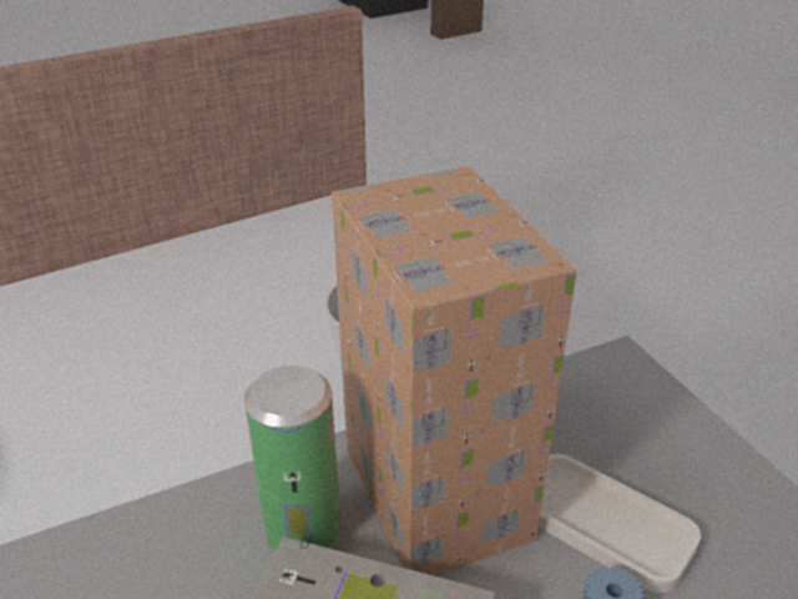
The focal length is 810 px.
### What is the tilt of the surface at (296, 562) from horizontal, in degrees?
0

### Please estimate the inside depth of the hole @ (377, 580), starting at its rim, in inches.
0.3

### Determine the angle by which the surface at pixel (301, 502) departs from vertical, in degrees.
0

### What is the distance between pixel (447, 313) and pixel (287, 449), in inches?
5.6

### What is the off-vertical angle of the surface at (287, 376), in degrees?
90

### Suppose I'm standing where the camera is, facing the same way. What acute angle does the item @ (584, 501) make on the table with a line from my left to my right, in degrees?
38

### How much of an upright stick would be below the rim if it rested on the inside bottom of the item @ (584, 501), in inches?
0.3

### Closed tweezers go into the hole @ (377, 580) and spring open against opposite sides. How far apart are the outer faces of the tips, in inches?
0.4

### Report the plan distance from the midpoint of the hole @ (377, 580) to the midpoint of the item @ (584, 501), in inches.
6.9

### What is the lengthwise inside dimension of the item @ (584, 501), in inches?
4.4

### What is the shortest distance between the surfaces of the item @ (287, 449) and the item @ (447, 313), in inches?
1.0

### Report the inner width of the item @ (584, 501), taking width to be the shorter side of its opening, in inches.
2.1

